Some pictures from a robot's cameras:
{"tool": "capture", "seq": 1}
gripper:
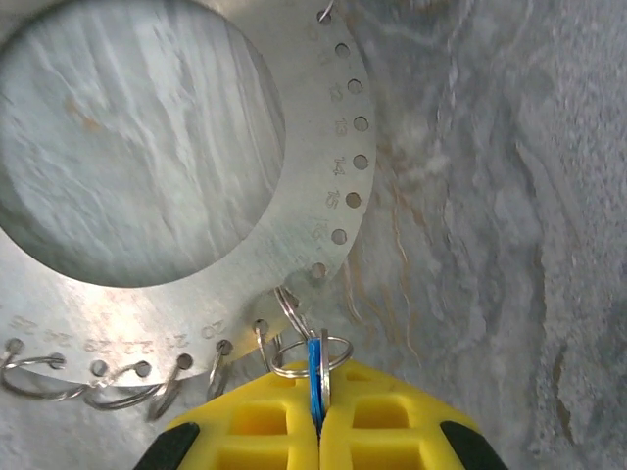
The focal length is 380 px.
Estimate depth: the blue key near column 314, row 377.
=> About 7.6 centimetres
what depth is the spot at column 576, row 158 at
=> About 14.5 centimetres
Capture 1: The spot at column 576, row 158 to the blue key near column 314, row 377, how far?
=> About 13.5 centimetres
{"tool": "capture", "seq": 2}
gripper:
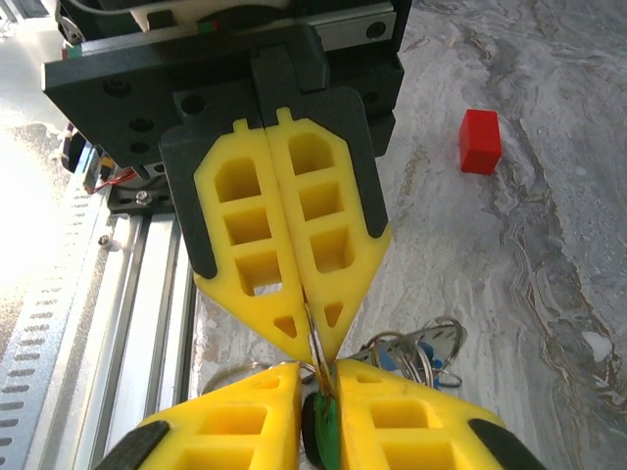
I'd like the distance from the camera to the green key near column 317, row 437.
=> About 8.7 centimetres
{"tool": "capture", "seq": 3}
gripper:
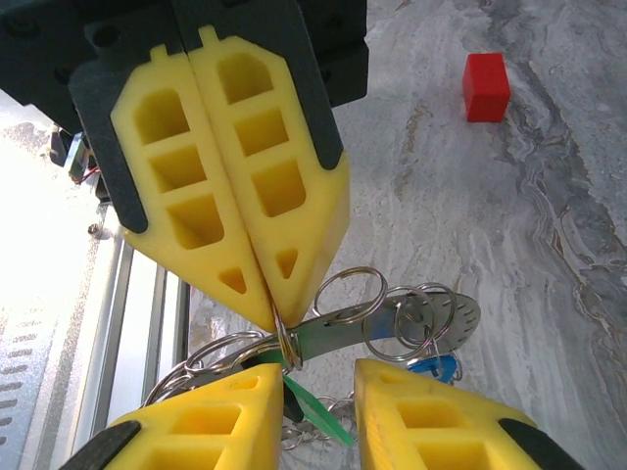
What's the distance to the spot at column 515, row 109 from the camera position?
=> About 34.1 centimetres
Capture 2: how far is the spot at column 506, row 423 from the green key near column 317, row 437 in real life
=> About 21.3 centimetres
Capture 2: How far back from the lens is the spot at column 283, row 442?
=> About 6.1 centimetres
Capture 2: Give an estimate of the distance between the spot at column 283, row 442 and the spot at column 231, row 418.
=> About 1.6 centimetres
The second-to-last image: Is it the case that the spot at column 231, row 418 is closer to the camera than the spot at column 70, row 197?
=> Yes
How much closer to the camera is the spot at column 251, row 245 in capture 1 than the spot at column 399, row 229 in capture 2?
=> 21.3 centimetres
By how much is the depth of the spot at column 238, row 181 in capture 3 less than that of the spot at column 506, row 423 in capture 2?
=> 16.2 centimetres
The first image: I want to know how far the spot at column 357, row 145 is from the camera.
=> About 12.8 centimetres
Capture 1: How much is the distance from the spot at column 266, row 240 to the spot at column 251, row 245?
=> About 0.5 centimetres
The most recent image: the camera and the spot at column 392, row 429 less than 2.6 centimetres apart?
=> No
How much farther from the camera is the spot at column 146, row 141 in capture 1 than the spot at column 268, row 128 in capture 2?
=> 2.1 centimetres
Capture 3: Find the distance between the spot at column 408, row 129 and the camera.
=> About 34.3 centimetres
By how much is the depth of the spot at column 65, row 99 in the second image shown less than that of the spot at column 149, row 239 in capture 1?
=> 2.0 centimetres
